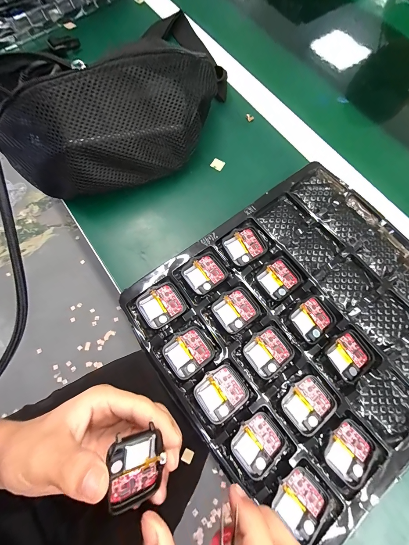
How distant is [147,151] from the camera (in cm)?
27.5

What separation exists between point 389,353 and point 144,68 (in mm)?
371

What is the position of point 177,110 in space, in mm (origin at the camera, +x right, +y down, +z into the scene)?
(-30, -175, 268)

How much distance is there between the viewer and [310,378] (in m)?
0.224

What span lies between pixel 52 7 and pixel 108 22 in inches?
3.57

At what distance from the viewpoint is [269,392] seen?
0.716 ft

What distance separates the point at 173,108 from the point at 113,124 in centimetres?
6.6

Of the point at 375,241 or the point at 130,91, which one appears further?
the point at 375,241

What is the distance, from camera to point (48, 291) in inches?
37.68

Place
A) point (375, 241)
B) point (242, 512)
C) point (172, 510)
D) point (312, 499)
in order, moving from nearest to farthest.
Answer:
point (242, 512), point (312, 499), point (375, 241), point (172, 510)

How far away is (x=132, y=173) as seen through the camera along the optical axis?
28.4 cm

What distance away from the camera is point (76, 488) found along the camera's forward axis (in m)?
0.145

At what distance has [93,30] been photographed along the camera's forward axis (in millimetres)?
426

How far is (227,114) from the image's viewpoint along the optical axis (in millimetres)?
359

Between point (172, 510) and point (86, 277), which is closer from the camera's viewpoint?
point (172, 510)

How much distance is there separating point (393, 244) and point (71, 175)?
1.176 feet

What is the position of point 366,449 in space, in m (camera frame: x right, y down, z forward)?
(0.137, 0.150, 0.208)

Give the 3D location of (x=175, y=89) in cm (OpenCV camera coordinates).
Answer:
(-3.1, -19.4, 26.3)

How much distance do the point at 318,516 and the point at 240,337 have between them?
0.479ft

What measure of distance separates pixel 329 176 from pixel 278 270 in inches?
5.54

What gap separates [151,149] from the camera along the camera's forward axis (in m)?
0.275

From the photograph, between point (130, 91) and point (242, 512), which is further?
point (130, 91)

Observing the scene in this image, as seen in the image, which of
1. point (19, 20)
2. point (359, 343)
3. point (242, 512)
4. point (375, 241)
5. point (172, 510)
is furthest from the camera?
point (19, 20)
